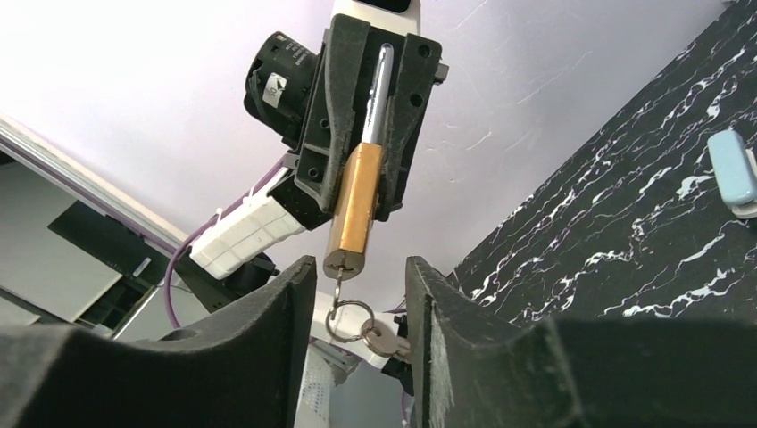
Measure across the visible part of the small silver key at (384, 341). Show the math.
Physical size ≈ 3.8 cm
Opposite edges: (376, 354), (393, 331)
Apparent size = √((393 − 376)² + (354 − 331)²) = 29 px
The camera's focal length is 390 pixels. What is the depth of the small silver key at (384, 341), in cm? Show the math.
Distance = focal length × physical size ÷ apparent size = 390 × 3.8 ÷ 29 = 51.1 cm
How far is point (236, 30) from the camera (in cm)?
66.7
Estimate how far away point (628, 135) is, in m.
0.656
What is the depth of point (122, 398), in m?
0.039
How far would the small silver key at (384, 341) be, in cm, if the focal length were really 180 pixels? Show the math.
Distance = focal length × physical size ÷ apparent size = 180 × 3.8 ÷ 29 = 23.6 cm
